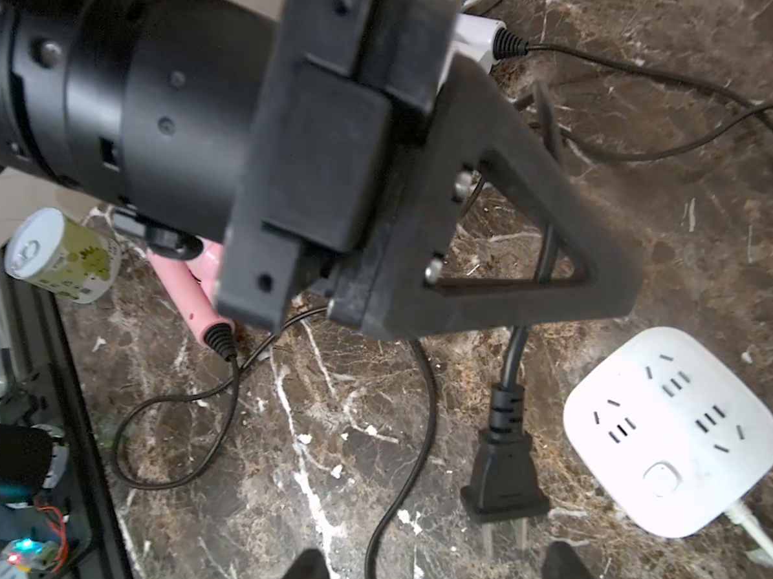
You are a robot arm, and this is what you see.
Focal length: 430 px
> Which horizontal direction in the camera image points from the white socket block near x=675, y=433 toward the black plug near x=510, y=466: right or left?
left
> Suppose the black plug is centered in the frame; which way should the camera turn to center the white socket block near x=675, y=433 instead, right or left?
right
> Which of the white socket block near x=675, y=433 or the black plug could a straight wire from the camera reach using the shorter length?
the black plug
